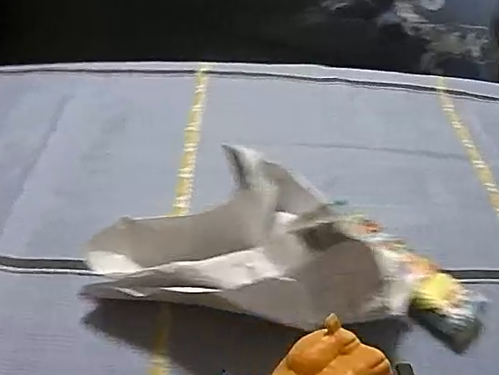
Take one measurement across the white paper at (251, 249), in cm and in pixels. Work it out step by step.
Real span ≈ 5.3 cm
Opposite edges: (242, 311), (266, 160)
Span in the image = √((266 − 242)² + (311 − 160)²) = 153 px
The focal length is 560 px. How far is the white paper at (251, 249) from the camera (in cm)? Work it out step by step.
Depth = focal length × real span ÷ span in the image = 560 × 5.3 ÷ 153 = 19.4 cm
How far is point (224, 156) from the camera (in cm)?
27.1
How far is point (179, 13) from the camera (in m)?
0.486
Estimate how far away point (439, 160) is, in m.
0.296
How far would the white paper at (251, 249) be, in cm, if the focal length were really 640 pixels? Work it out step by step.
Depth = focal length × real span ÷ span in the image = 640 × 5.3 ÷ 153 = 22.2 cm
